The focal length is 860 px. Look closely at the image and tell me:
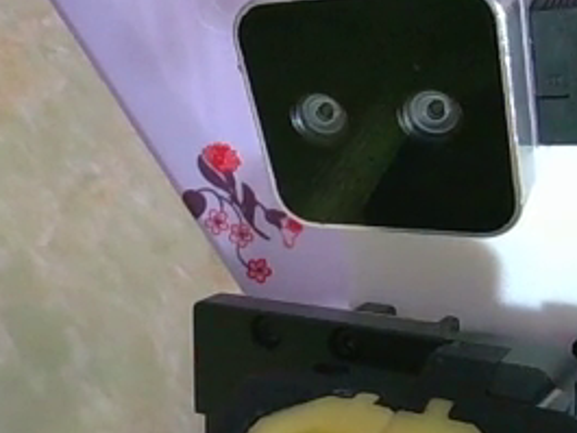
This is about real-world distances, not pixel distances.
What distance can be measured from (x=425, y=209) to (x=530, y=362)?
28 mm

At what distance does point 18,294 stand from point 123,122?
25.2cm

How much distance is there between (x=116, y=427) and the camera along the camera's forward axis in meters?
0.383

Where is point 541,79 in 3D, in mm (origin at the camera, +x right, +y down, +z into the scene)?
(36, -20, 129)

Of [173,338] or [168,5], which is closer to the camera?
[173,338]

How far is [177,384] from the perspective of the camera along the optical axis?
18.03 inches

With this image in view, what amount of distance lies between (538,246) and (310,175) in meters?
0.040

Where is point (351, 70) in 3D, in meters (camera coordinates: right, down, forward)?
(0.009, -0.022, 0.134)

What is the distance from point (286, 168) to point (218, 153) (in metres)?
0.541

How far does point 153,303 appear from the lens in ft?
1.595

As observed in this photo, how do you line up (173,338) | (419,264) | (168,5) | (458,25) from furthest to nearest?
(168,5)
(173,338)
(419,264)
(458,25)

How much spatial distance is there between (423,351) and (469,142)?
0.119ft

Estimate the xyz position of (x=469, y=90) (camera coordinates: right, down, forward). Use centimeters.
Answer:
(2.5, -1.8, 12.8)

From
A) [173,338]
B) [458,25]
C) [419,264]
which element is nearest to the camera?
[458,25]

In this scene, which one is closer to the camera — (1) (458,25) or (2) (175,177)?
(1) (458,25)

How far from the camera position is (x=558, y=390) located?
0.130m

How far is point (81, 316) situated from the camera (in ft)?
1.346

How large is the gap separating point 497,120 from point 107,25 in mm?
600

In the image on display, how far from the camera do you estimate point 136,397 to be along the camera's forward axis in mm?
413

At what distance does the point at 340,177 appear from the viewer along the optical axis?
0.145 m

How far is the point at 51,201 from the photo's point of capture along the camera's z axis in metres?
0.449

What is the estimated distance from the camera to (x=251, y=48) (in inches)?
5.47
